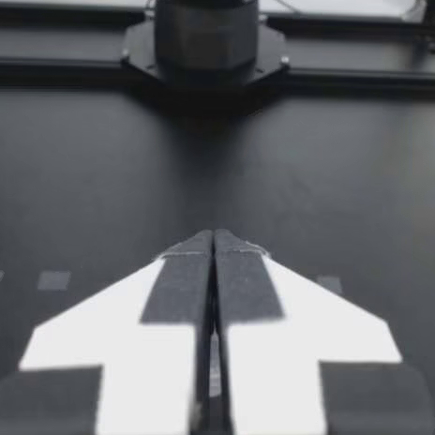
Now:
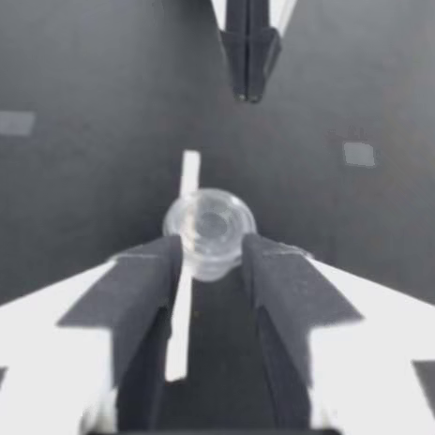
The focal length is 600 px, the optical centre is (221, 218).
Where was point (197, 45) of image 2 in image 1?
[195, 208]
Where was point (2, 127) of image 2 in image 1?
[45, 284]
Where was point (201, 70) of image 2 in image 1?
[199, 228]
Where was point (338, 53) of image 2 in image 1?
[308, 206]
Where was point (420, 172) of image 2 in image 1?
[379, 296]
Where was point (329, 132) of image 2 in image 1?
[304, 269]
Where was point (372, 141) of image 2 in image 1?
[339, 273]
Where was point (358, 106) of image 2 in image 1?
[326, 246]
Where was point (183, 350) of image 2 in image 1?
out of view
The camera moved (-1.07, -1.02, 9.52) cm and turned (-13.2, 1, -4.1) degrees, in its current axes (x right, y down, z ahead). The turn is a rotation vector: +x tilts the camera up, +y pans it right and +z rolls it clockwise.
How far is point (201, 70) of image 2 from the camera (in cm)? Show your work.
Same point in image 1: (199, 228)
Lens distortion: small
With the camera's turn undone = (199, 228) rotated by (13.2, -1, 4.1) degrees = (192, 86)
Shift in y = 86 - 70 = 16 px
Pixels from centre = 86 - 218 = -132 px
Depth = (focal length · move down - pixels from centre · move ahead) / shift = (600 · (-1.02) - (-132) · 9.52) / 16 = (-612 - (-1256.64)) / 16 = 644.64 / 16 = 40.3 cm
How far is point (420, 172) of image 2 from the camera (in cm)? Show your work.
Same point in image 1: (379, 296)
Lens distortion: small
With the camera's turn undone = (379, 296) rotated by (13.2, -1, 4.1) degrees = (366, 168)
Shift in x = 366 - 420 = -54 px
Pixels from centre = 366 - 221 = 145 px
Depth = (focal length · move right - pixels from centre · move ahead) / shift = (600 · (-1.07) - 145 · 9.52) / (-54) = (-642 - 1380.4) / (-54) = -2022.4 / (-54) = 37.5 cm
